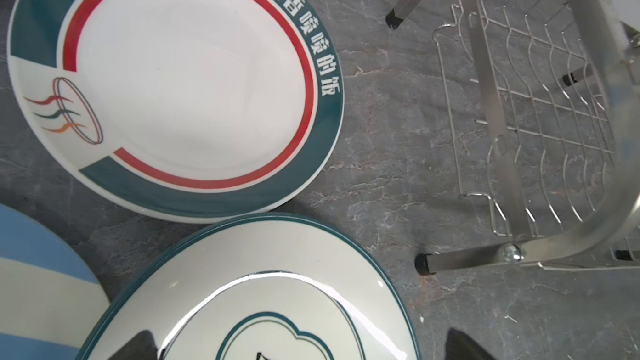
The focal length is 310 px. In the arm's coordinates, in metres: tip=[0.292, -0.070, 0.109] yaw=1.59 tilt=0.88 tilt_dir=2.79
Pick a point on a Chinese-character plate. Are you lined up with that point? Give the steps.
Chinese-character plate: pixel (269, 307)
Spot straight below the gripper: (233, 316)
Offset right in the picture ≈ 0.022 m
Offset up in the picture ≈ 0.004 m
Picture right, in the arm's axes = (cos(yaw), sin(yaw)) = (cos(1.59), sin(1.59)) = (-0.019, 1.000)
Picture up, in the arm's axes = (-sin(yaw), cos(yaw)) = (-1.000, -0.019)
Move = offset right × picture right + offset up × picture up = 0.022 × (-0.019, 1.000) + 0.004 × (-1.000, -0.019) = (-0.004, 0.022) m
New position = tip + move = (0.292, -0.070) + (-0.004, 0.022) = (0.288, -0.048) m
Length of the move = √((-0.004)² + 0.022²) = 0.022 m
Lined up (within 0.02 m)? 0.022 ≥ 0.02, so no
